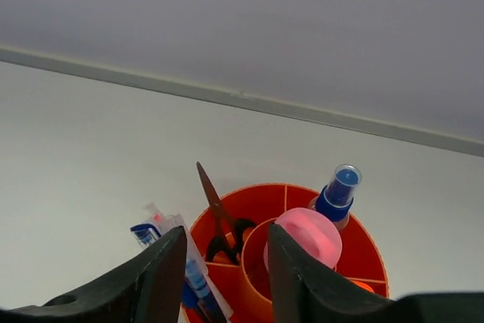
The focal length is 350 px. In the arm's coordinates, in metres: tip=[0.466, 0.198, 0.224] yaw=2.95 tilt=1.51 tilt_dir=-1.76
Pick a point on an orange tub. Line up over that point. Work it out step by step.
Orange tub: pixel (243, 285)
Spot straight below the gripper: (224, 311)
Gap right in the image ≈ 0.012 m
Gap up in the image ≈ 0.012 m
Image right, in the arm's axes = (cos(yaw), sin(yaw)) = (cos(2.95), sin(2.95)) = (-0.982, 0.190)
Image up, in the arm's axes = (-sin(yaw), cos(yaw)) = (-0.190, -0.982)
Move = gap right · image right + gap up · image up = 0.012 · (-0.982, 0.190) + 0.012 · (-0.190, -0.982) = (-0.014, -0.010) m
New position = tip + move = (0.466, 0.198) + (-0.014, -0.010) = (0.452, 0.188) m
Distance to move = √((-0.014)² + (-0.010)²) = 0.017 m
Lined up before the move (within 0.02 m)? 0.017 < 0.02, so yes
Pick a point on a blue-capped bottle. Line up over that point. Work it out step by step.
Blue-capped bottle: pixel (334, 202)
Spot straight below the gripper: (224, 311)
Gap right in the image ≈ 0.070 m
Gap up in the image ≈ 0.054 m
Image right, in the arm's axes = (cos(yaw), sin(yaw)) = (cos(2.95), sin(2.95)) = (-0.982, 0.190)
Image up, in the arm's axes = (-sin(yaw), cos(yaw)) = (-0.190, -0.982)
Move = gap right · image right + gap up · image up = 0.070 · (-0.982, 0.190) + 0.054 · (-0.190, -0.982) = (-0.079, -0.040) m
New position = tip + move = (0.466, 0.198) + (-0.079, -0.040) = (0.387, 0.158) m
Distance to move = √((-0.079)² + (-0.040)²) = 0.089 m
Lined up before the move (within 0.02 m)? 0.089 ≥ 0.02, so no
